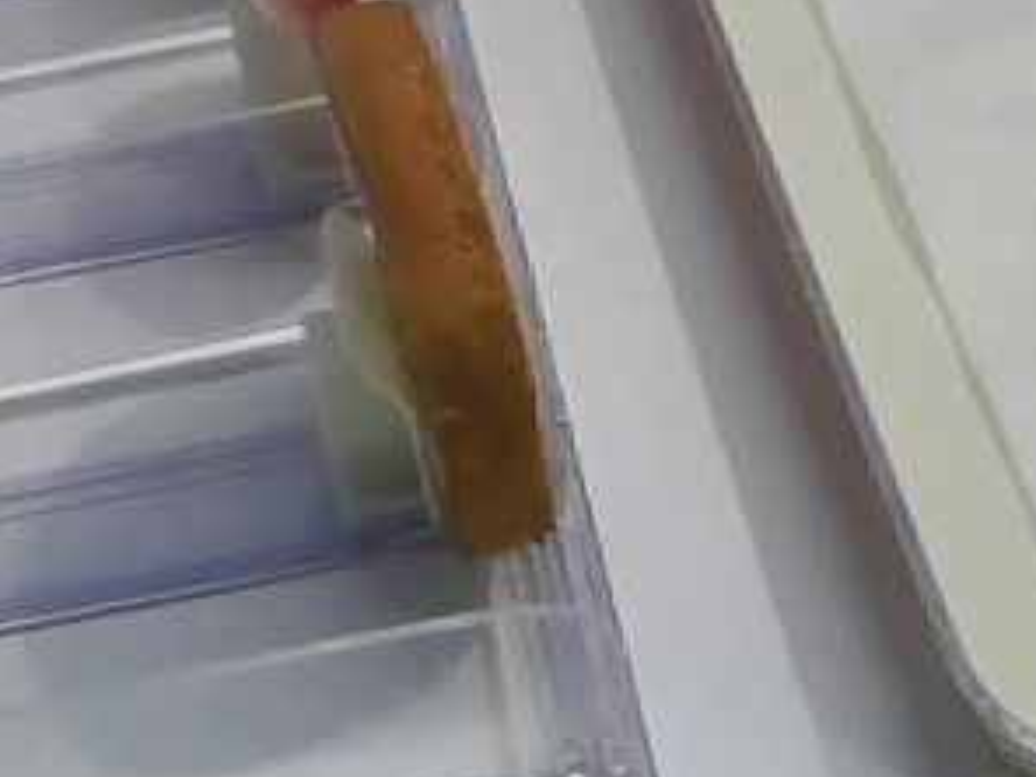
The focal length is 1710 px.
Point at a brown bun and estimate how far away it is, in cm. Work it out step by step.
Location: (453, 309)
Edge pixels: (372, 4), (517, 548)
Apparent size = √((517 - 372)² + (548 - 4)²) = 563 px
Physical size ≈ 9.5 cm
Distance = focal length × physical size / apparent size = 1710 × 9.5 / 563 = 28.9 cm
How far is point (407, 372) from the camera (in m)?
0.272
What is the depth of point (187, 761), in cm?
32.1
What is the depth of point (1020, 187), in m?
0.383
